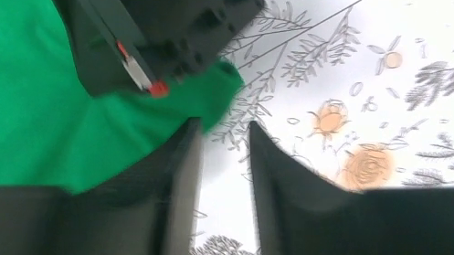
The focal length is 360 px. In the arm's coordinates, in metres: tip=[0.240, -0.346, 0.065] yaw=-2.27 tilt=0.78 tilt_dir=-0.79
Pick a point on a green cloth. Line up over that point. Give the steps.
Green cloth: pixel (22, 122)
Going straight down, the gripper lands at: (216, 112)
Gap right in the picture ≈ -0.095 m
Gap up in the picture ≈ -0.003 m
Picture right, in the arm's axes = (cos(yaw), sin(yaw)) = (cos(-2.27), sin(-2.27)) = (-0.644, -0.765)
Picture up, in the arm's axes = (-sin(yaw), cos(yaw)) = (0.765, -0.644)
Move = gap right × picture right + gap up × picture up = -0.095 × (-0.644, -0.765) + (-0.003) × (0.765, -0.644) = (0.059, 0.075) m
New position = tip + move = (0.240, -0.346) + (0.059, 0.075) = (0.299, -0.271) m
Length of the move = √(0.059² + 0.075²) = 0.095 m
Lined up already (within 0.02 m)? 0.095 ≥ 0.02, so no
